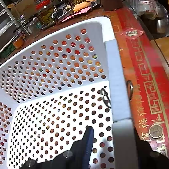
At what distance from the camera does the coin near <155, 131> appear?
1. 15.9 centimetres
2. 8.7 centimetres
1. 15.9 centimetres
From this vantage point, how far off is the basket near <46, 83>?
1. 63.3 centimetres
2. 40.2 centimetres
3. 25.6 centimetres
3. 25.6 centimetres
distance camera the spot at pixel <49, 85>
1. 25.7 centimetres
2. 13.5 centimetres
1. 25.7 centimetres
what depth is the spot at pixel <143, 121> at
1. 17.8 centimetres
2. 9.3 centimetres
1. 17.8 centimetres
Give the depth of the spot at pixel <108, 168> relative to the camera.
1. 30.0 centimetres
2. 15.4 centimetres
2. 15.4 centimetres
I need the depth offset of the spot at pixel <130, 20> relative to the spot at pixel <23, 64>, please.
1. 12.1 centimetres
2. 8.4 centimetres
3. 17.4 centimetres
4. 25.0 centimetres
3. 17.4 centimetres
